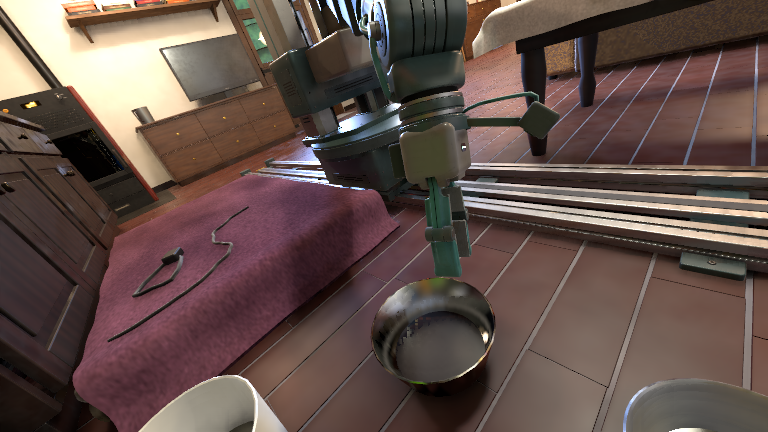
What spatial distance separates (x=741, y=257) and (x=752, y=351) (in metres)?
0.145

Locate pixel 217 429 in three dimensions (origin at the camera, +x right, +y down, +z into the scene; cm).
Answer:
(-23.8, 30.5, 39.8)

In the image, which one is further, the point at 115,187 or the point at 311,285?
the point at 115,187

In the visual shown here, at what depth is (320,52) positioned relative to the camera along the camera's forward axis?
2.408 feet

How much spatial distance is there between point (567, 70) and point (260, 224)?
1.837 m

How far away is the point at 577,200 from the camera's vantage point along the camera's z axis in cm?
57.8

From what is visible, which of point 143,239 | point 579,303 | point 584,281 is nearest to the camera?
point 579,303

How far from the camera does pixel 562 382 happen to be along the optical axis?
0.332 metres

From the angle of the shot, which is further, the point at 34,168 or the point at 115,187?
the point at 115,187

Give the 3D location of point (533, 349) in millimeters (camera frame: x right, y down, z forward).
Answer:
(201, 180, 375)

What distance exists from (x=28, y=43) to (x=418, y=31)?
3.771 metres

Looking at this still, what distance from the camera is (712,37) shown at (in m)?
1.170

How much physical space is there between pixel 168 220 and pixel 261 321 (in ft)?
3.253

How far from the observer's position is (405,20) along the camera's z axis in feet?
0.744

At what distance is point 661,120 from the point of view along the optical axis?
821 millimetres

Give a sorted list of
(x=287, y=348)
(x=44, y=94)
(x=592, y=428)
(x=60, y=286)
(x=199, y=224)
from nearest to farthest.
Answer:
1. (x=592, y=428)
2. (x=287, y=348)
3. (x=60, y=286)
4. (x=199, y=224)
5. (x=44, y=94)

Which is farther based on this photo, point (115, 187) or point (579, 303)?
point (115, 187)

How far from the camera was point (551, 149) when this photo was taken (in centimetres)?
88.6

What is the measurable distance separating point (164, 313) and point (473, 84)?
2.787 m

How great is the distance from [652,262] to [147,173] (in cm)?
386.8

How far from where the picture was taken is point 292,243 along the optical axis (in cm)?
63.3

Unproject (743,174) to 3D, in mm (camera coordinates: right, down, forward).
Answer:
(612, -71, 474)

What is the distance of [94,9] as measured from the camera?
7.896 ft
